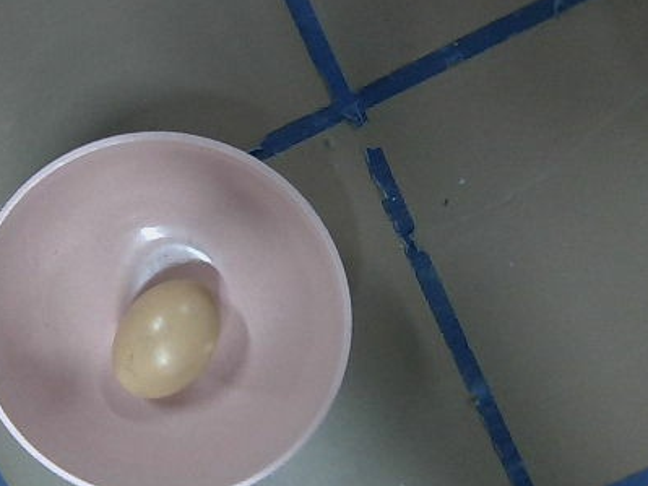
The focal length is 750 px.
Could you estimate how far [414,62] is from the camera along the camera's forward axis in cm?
35.0

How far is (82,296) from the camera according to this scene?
340 millimetres

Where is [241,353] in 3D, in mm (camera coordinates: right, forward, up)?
(-39, 352, -52)

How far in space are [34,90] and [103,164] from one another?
7.0cm

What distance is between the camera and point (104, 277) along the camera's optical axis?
0.34m

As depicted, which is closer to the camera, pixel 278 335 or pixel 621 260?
pixel 278 335

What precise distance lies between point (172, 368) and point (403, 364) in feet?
0.39

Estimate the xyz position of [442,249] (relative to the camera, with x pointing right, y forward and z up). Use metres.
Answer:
(0.056, 0.366, -0.003)

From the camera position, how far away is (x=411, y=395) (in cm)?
37.7

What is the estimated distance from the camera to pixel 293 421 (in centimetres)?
31.1

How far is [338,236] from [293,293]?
43 mm

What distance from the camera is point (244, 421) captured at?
1.082ft

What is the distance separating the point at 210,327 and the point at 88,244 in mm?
68

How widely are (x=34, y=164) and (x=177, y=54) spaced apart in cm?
8.3

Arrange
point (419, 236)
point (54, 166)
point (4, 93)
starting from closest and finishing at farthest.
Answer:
point (54, 166), point (4, 93), point (419, 236)

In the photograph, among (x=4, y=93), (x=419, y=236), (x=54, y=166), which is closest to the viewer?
(x=54, y=166)

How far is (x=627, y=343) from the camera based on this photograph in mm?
385

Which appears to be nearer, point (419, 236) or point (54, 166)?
point (54, 166)

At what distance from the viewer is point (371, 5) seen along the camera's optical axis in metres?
0.34

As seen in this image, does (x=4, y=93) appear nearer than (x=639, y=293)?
Yes

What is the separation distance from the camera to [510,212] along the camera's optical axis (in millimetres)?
367

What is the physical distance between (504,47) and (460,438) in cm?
19.0

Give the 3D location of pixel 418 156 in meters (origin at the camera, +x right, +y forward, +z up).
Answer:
(0.043, 0.358, 0.040)
